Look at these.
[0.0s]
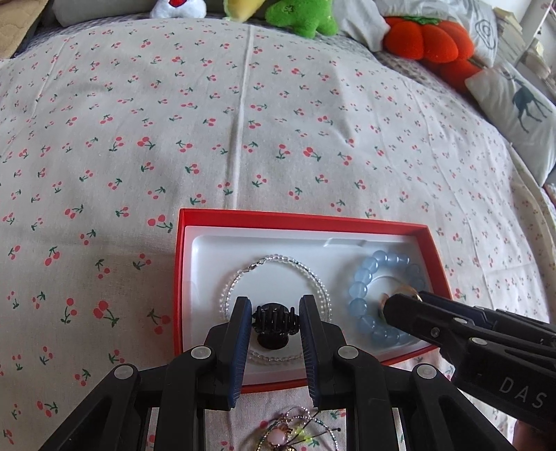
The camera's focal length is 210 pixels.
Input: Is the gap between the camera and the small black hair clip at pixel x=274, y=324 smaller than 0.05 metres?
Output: Nope.
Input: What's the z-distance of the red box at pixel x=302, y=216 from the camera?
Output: 0.149 metres.
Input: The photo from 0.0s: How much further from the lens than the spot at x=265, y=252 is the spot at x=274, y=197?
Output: 0.064 metres.
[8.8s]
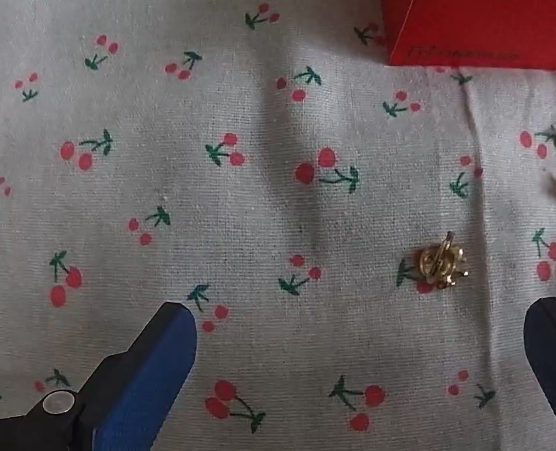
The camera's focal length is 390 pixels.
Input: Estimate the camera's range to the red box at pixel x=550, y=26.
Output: 0.118 metres.
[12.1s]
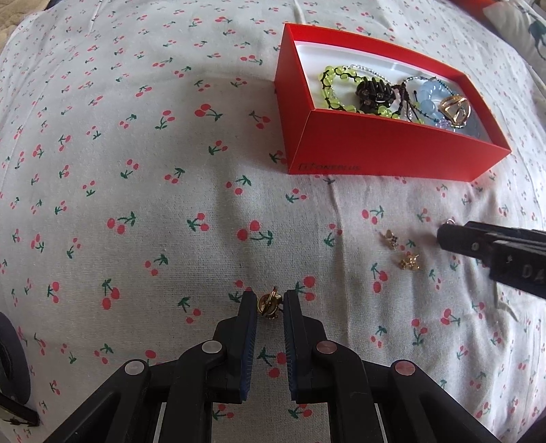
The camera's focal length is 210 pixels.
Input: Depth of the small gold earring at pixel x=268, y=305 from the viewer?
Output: 0.123 metres.
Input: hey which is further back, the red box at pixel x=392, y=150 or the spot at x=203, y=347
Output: The red box at pixel x=392, y=150.
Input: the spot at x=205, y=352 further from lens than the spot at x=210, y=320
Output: Nope.
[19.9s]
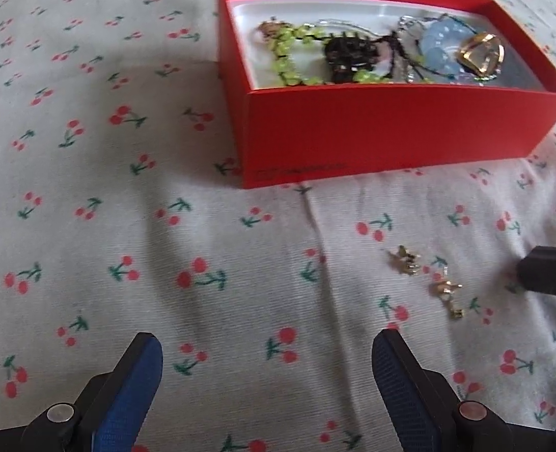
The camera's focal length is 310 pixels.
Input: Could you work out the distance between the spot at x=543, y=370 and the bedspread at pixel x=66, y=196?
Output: 0.234 metres.
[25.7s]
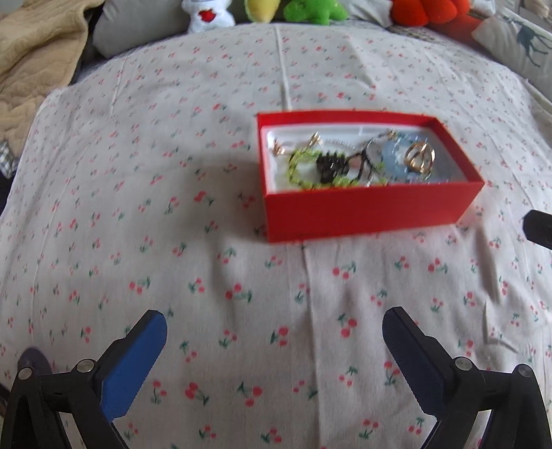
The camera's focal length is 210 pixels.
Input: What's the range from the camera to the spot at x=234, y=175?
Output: 0.230 metres.
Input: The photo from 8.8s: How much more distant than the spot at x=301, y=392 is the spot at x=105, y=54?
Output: 0.021 metres.
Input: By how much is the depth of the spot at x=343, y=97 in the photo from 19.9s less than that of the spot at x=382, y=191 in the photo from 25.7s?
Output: 0.026 metres.
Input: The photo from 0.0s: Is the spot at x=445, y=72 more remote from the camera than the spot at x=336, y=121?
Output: Yep.
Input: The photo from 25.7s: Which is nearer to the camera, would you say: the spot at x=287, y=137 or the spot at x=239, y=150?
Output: The spot at x=287, y=137.
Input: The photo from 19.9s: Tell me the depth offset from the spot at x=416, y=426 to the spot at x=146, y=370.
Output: 0.021 metres.
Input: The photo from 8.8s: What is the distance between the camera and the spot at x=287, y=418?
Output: 0.127 metres.
